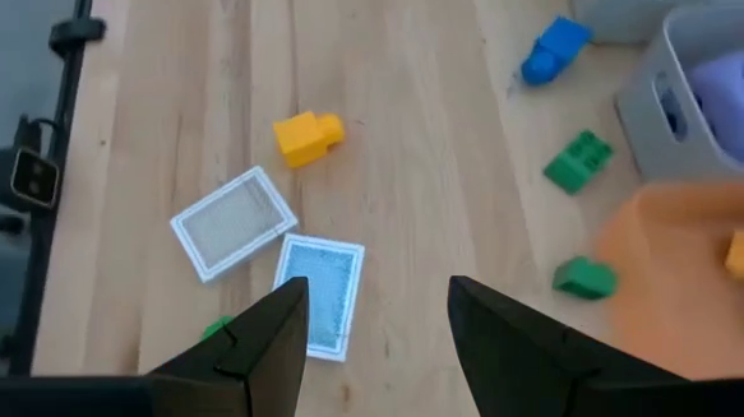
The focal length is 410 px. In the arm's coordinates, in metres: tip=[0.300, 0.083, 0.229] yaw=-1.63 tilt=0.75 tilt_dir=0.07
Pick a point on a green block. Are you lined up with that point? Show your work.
Green block: at (581, 161)
Spot straight below the gripper: (385, 355)
Gap right in the picture ~ 0.167 m
Gap up in the picture ~ 0.152 m
Picture right, in the arm's axes = (cos(yaw), sin(yaw)) = (cos(-1.63), sin(-1.63)) = (-0.059, -0.998)
Picture up, in the arm's axes = (-sin(yaw), cos(yaw)) = (0.998, -0.059)
Move = gap right * picture right + gap up * picture up = 0.167 * (-0.059, -0.998) + 0.152 * (0.998, -0.059) = (0.142, -0.176) m
Goal = tip + move = (0.300, 0.083) + (0.142, -0.176) = (0.442, -0.093) m
Distance to move = sqrt(0.142**2 + (-0.176)**2) = 0.226 m
Lined up (within 0.02 m)? 0.226 >= 0.02, so no
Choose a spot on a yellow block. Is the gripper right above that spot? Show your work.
Yellow block: at (308, 131)
Spot straight below the gripper: (385, 355)
Gap right in the picture ~ -0.059 m
Gap up in the picture ~ 0.180 m
Picture right, in the arm's axes = (cos(yaw), sin(yaw)) = (cos(-1.63), sin(-1.63)) = (-0.059, -0.998)
Picture up, in the arm's axes = (-sin(yaw), cos(yaw)) = (0.998, -0.059)
Move = gap right * picture right + gap up * picture up = -0.059 * (-0.059, -0.998) + 0.180 * (0.998, -0.059) = (0.183, 0.048) m
Goal = tip + move = (0.300, 0.083) + (0.183, 0.048) = (0.483, 0.131) m
Distance to move = sqrt(0.183**2 + 0.048**2) = 0.189 m
Lined up (within 0.02 m)? 0.189 >= 0.02, so no
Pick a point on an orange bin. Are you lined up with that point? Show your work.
Orange bin: at (662, 242)
Spot straight below the gripper: (385, 355)
Gap right in the picture ~ 0.227 m
Gap up in the picture ~ 0.087 m
Picture right, in the arm's axes = (cos(yaw), sin(yaw)) = (cos(-1.63), sin(-1.63)) = (-0.059, -0.998)
Picture up, in the arm's axes = (-sin(yaw), cos(yaw)) = (0.998, -0.059)
Move = gap right * picture right + gap up * picture up = 0.227 * (-0.059, -0.998) + 0.087 * (0.998, -0.059) = (0.073, -0.232) m
Goal = tip + move = (0.300, 0.083) + (0.073, -0.232) = (0.373, -0.149) m
Distance to move = sqrt(0.073**2 + (-0.232)**2) = 0.243 m
Lined up (within 0.02 m)? 0.243 >= 0.02, so no
